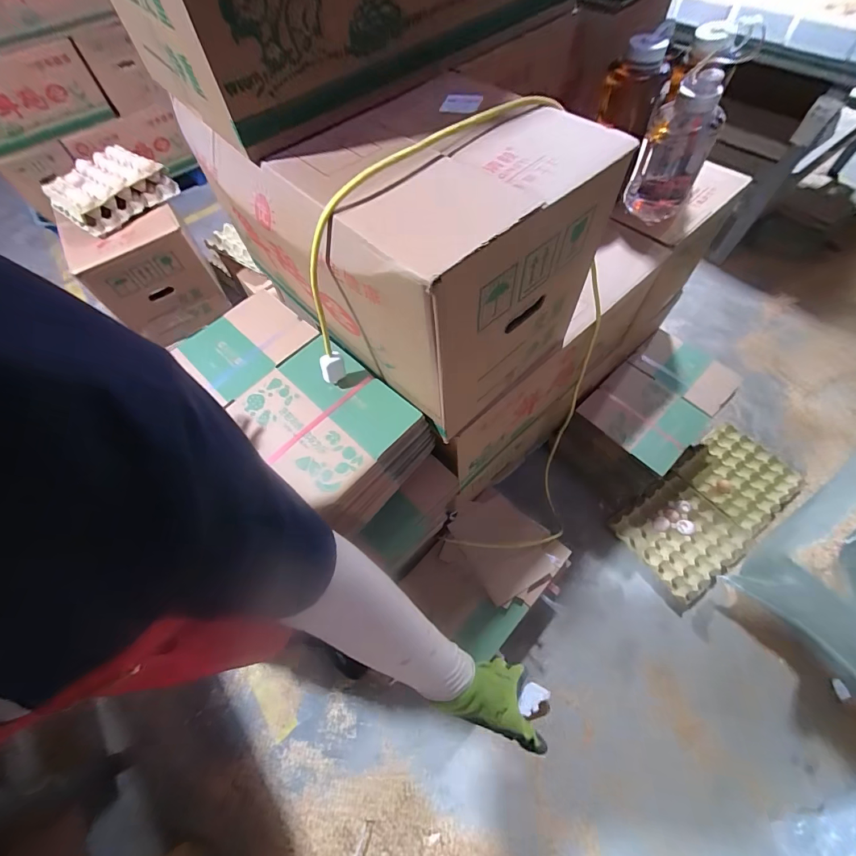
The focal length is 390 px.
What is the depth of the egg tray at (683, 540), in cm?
119.5
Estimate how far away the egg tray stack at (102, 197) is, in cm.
111.0
